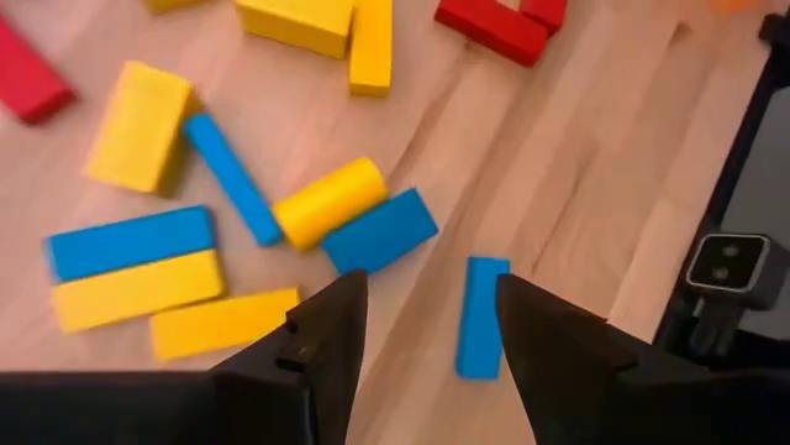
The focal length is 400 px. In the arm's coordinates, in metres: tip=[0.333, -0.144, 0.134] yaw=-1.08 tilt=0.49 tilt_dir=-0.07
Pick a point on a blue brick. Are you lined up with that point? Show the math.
Blue brick: pixel (379, 231)
Where the gripper would land: (353, 271)
Gap right in the picture ≈ 0.009 m
Gap up in the picture ≈ 0.023 m
Picture right, in the arm's axes = (cos(yaw), sin(yaw)) = (cos(-1.08), sin(-1.08)) = (0.471, -0.882)
Picture up, in the arm's axes = (-sin(yaw), cos(yaw)) = (0.882, 0.471)
Move = gap right × picture right + gap up × picture up = 0.009 × (0.471, -0.882) + 0.023 × (0.882, 0.471) = (0.025, 0.003) m
Target = tip + move = (0.333, -0.144) + (0.025, 0.003) = (0.358, -0.141) m
Distance to move = √(0.025² + 0.003²) = 0.025 m
Lined up (within 0.02 m)? 0.025 ≥ 0.02, so no
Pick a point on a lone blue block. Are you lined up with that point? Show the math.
Lone blue block: pixel (483, 314)
Where the gripper would land: (353, 271)
Gap right in the picture ≈ 0.078 m
Gap up in the picture ≈ -0.027 m
Picture right, in the arm's axes = (cos(yaw), sin(yaw)) = (cos(-1.08), sin(-1.08)) = (0.471, -0.882)
Picture up, in the arm's axes = (-sin(yaw), cos(yaw)) = (0.882, 0.471)
Move = gap right × picture right + gap up × picture up = 0.078 × (0.471, -0.882) + (-0.027) × (0.882, 0.471) = (0.013, -0.082) m
Target = tip + move = (0.333, -0.144) + (0.013, -0.082) = (0.346, -0.226) m
Distance to move = √(0.013² + (-0.082)²) = 0.083 m
Lined up (within 0.02 m)? 0.083 ≥ 0.02, so no
